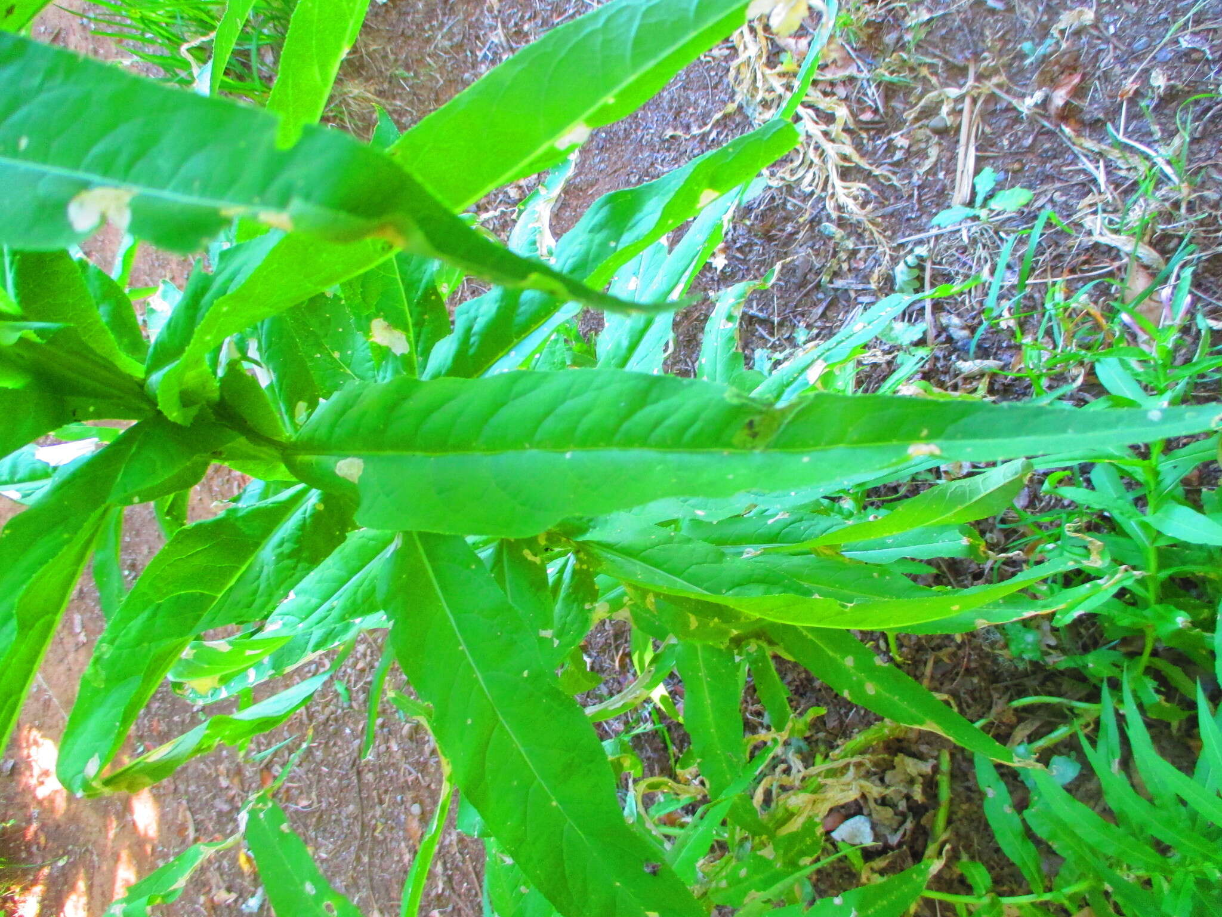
Is the curled dry leaf at x=1126, y=245 more than 1 m from where the picture was taken? Yes or no?

no

Tell me how far into the scene the leafy plant at x=985, y=200 sits, measured from the camera. Answer in a sentence.

Seen from the camera, the leafy plant at x=985, y=200 lies at a depth of 0.524 m.

I'm wondering how far the leafy plant at x=985, y=200 is from the curled dry leaf at x=1126, y=245. Answer in a sentence.

The curled dry leaf at x=1126, y=245 and the leafy plant at x=985, y=200 are 0.079 m apart.

Which sits further from the lens, the dry stick at x=965, y=143 or the spot at pixel x=437, y=62? Answer in a sentence.

As for the spot at pixel x=437, y=62 and the dry stick at x=965, y=143, the farther away is the spot at pixel x=437, y=62.

